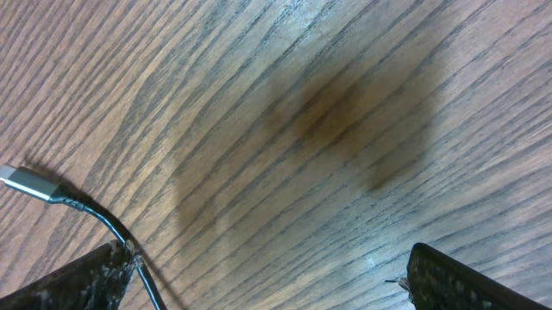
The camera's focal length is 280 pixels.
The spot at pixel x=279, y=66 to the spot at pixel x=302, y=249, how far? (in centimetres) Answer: 8.5 cm.
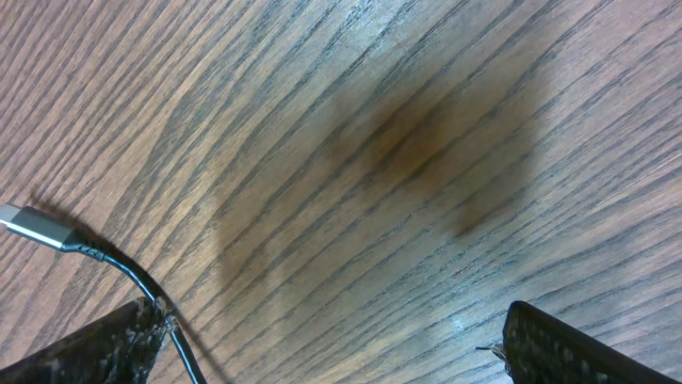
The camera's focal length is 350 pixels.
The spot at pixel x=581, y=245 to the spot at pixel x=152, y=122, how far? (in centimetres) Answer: 15.9 cm.
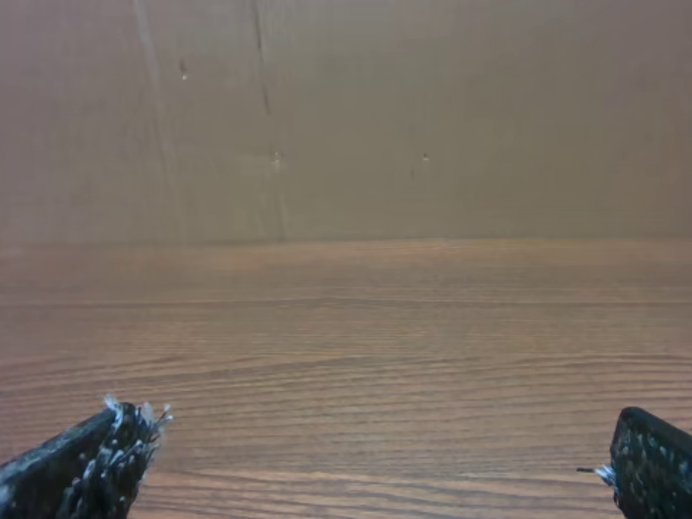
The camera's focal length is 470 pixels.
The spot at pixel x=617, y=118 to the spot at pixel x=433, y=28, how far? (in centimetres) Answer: 24.8 cm.
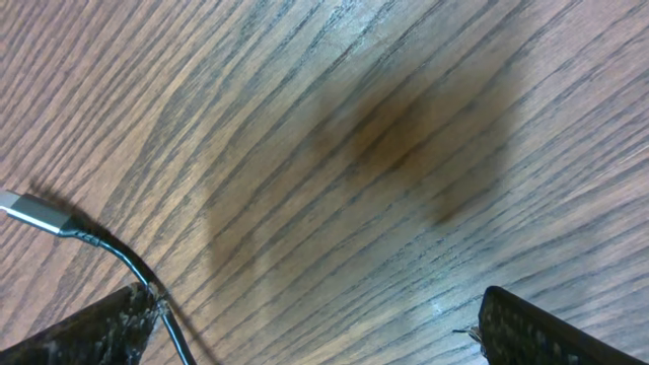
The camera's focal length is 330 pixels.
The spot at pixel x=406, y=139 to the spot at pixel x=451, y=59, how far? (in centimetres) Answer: 2.9 cm.
